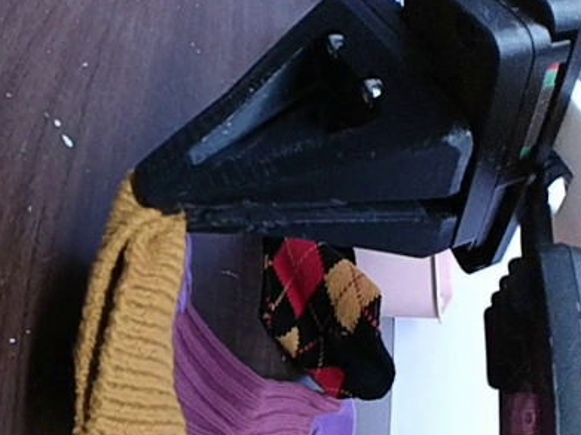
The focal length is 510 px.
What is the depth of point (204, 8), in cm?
24.2
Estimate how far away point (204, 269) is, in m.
0.232
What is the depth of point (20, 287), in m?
0.140
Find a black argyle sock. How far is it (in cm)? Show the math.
Position in the image: (326, 306)
Edges: (261, 316), (380, 322)
Span in pixels = √((380 - 261)² + (322 - 316)²) = 119 px
Real span ≈ 6.5 cm
Depth = focal length · real span / span in pixels = 510 · 6.5 / 119 = 27.9 cm
